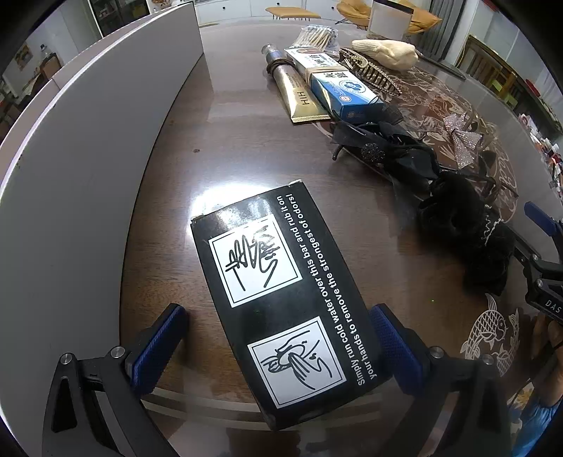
**Is it the case that the gold tube seen at (299, 95) is closer to the camera than the blue-and-white carton seen at (348, 93)? (Y/N)**
N

**Which one is less deep in the scene, the bench seen at (246, 141) or the black box seen at (282, 302)? Reply in plain English.**
Measured from the camera, the closer of the bench seen at (246, 141) and the black box seen at (282, 302) is the black box.

**Tell me the distance from the viewpoint to the point at (158, 345). Reply in plain English.**
Measured from the camera, the point at (158, 345) is 7.5cm away.

**Work out how far the point at (110, 185) is from the camera's viewpoint. Reply in plain English.**
Looking through the camera, the point at (110, 185) is about 10.8cm away.

